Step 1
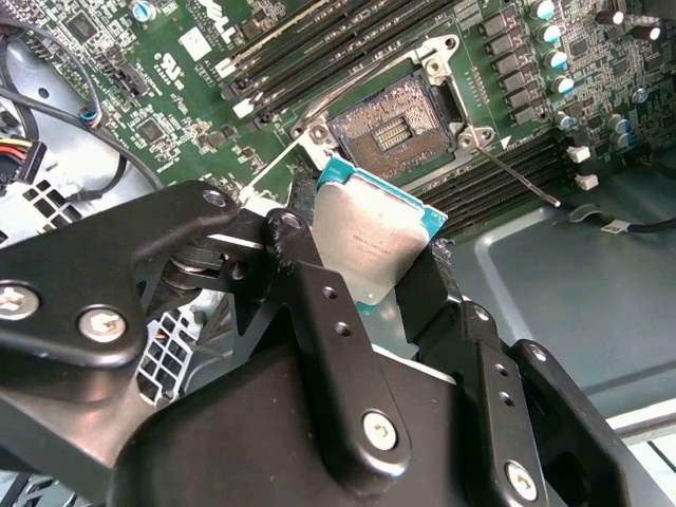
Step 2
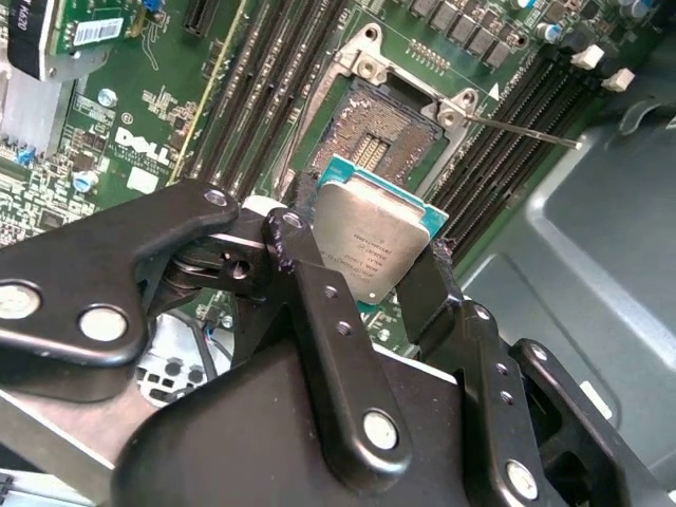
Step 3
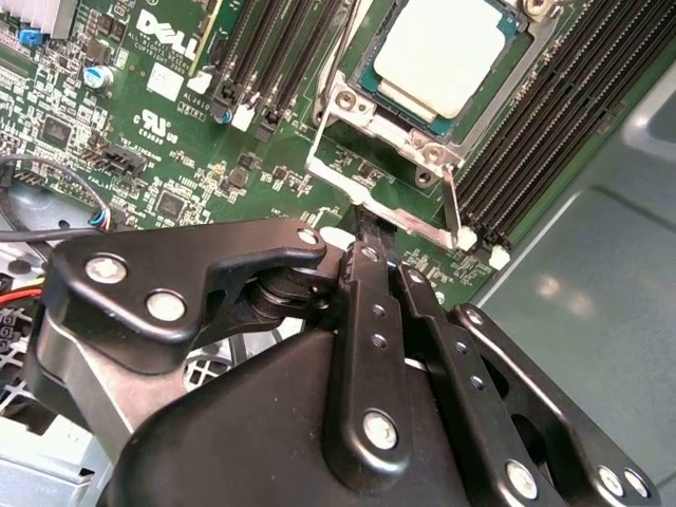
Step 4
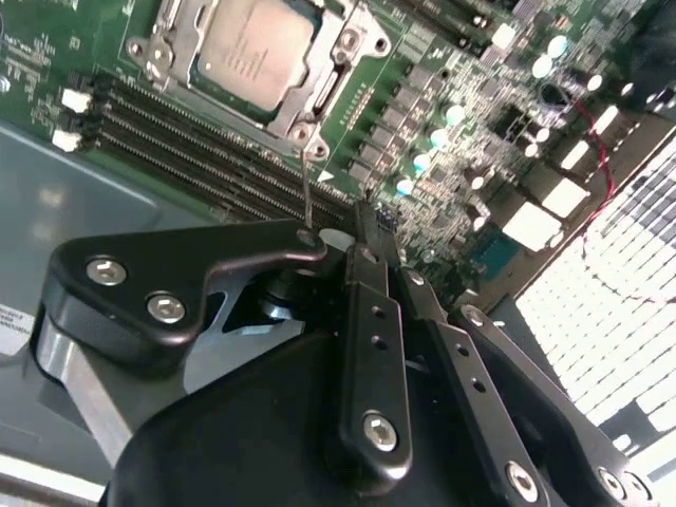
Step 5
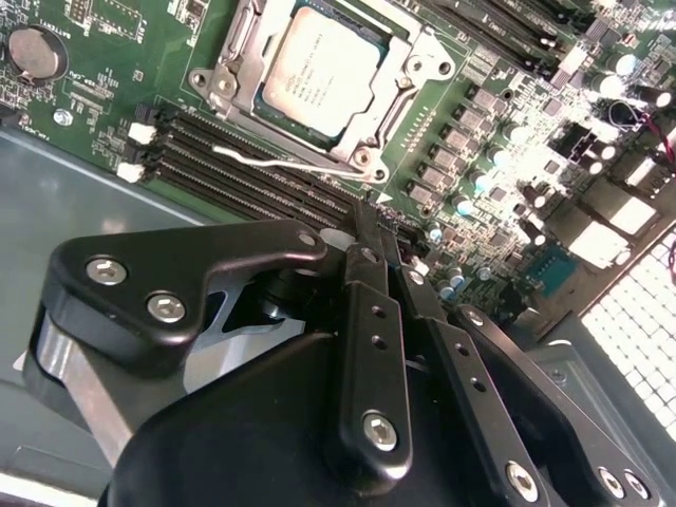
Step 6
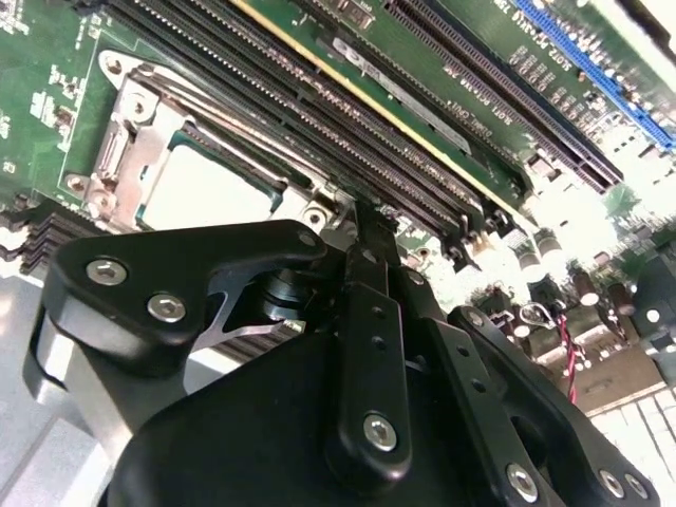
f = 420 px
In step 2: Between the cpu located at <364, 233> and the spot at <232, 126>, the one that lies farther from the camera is the spot at <232, 126>.
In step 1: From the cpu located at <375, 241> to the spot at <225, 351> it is 23 cm.
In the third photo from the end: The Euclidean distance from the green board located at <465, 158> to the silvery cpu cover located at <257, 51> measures 11 cm.
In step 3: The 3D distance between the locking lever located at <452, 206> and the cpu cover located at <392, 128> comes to 5 cm.
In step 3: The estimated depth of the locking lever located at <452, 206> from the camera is 19 cm.
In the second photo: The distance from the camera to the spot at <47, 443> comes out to 6 cm.
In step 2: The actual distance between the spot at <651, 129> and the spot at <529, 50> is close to 6 cm.
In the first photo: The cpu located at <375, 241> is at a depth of 15 cm.
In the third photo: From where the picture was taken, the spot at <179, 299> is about 7 cm away.
